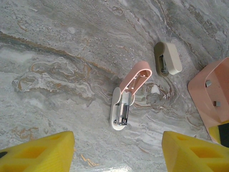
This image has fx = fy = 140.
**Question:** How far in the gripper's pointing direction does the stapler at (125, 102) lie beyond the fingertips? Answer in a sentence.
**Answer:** Projected onto the approach axis, the distance from the fingertips to the stapler at (125, 102) comes to 11.7 cm.

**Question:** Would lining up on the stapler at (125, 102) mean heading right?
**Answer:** Yes

